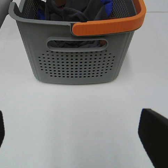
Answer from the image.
what in-plane offset gets the end effector aligned with the towel at (75, 12) in the wrist cam view
[centimetres] right: 1.7 centimetres; up: 6.8 centimetres
gripper pushed 80 centimetres where it points... still short of the towel at (75, 12)? Reply YES or NO. NO
left or right to line up w/ the grey basket at (75, 66)? right
Question for the scene: gripper goes 15 centimetres ahead in its facing direction — is the grey basket at (75, 66) still beyond it? Reply YES or NO. YES
